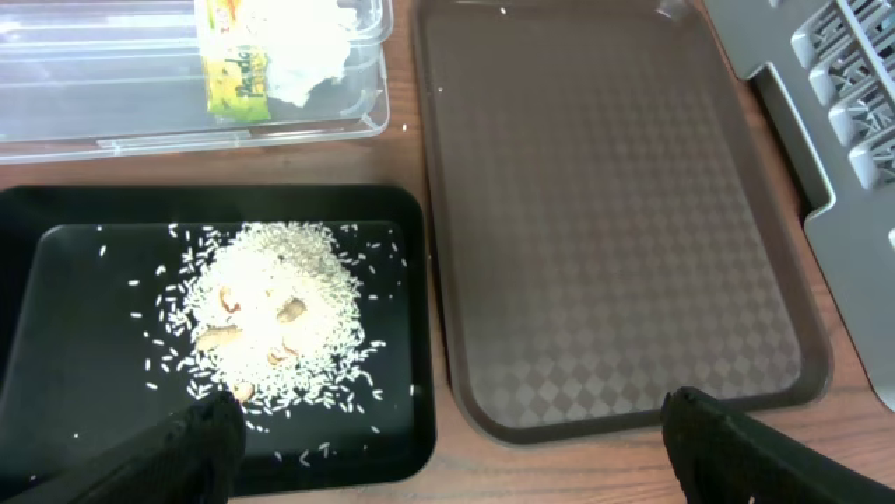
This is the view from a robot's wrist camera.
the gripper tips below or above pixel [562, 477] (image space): above
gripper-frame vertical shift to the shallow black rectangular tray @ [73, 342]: 10 cm down
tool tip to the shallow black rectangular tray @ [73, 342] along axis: 16 cm
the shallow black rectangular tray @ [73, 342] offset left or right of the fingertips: 24 cm left
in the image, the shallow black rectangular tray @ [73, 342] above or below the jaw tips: above
